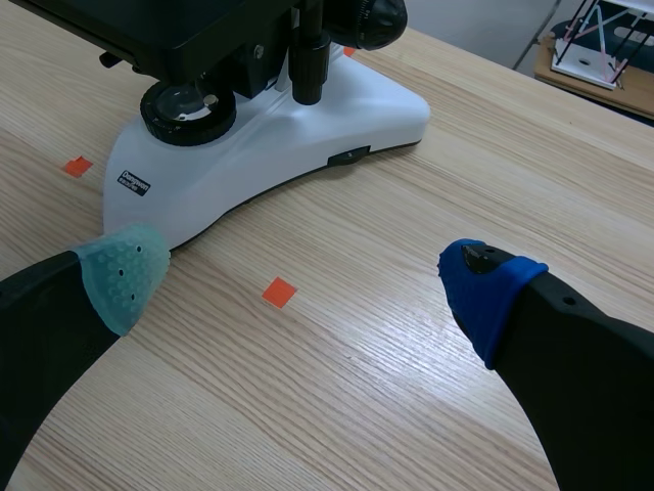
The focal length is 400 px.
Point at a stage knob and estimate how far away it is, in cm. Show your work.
Position in the image: (309, 61)
Edge pixels: (288, 50), (328, 53)
Size in pixels = sqrt((328 - 288)^2 + (53 - 50)^2) = 40 px
Real size: about 2.6 cm
Distance from the camera = focal length * real size / size in pixels = 400 * 2.6 / 40 = 26.0 cm
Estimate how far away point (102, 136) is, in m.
0.365
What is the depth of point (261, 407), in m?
0.260
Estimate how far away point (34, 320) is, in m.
0.079
